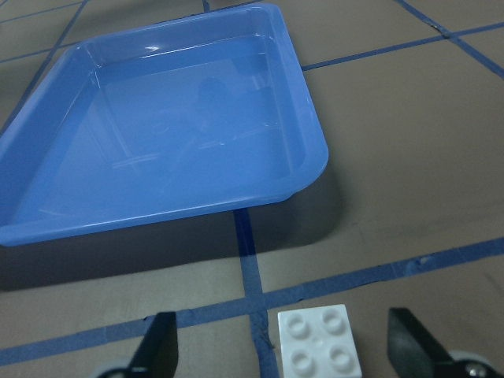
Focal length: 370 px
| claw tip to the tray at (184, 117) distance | 237 mm |
